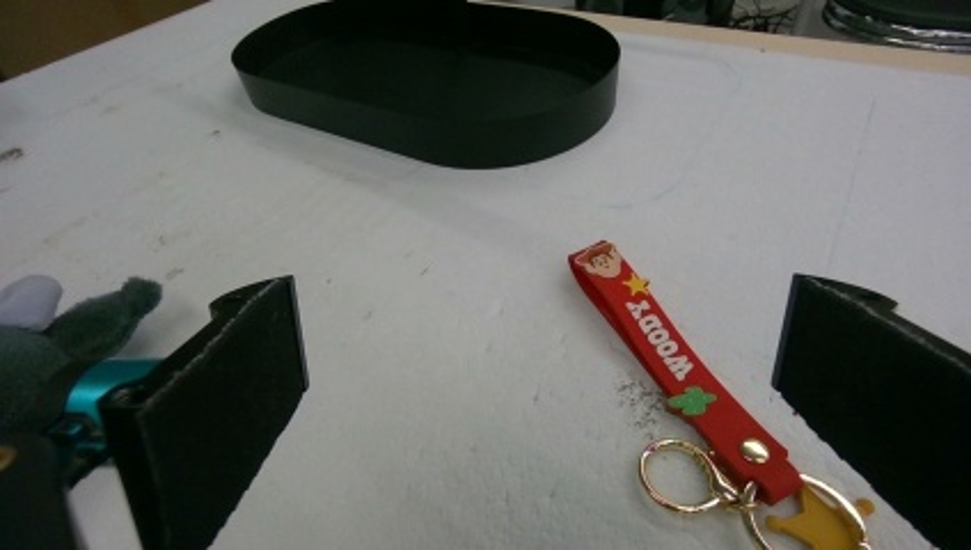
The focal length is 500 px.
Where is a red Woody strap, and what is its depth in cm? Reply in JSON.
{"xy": [750, 452], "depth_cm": 14.4}
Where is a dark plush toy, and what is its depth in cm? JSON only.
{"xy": [44, 342], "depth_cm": 16.8}
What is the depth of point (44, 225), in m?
0.286
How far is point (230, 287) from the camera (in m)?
0.229
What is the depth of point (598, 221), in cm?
23.5
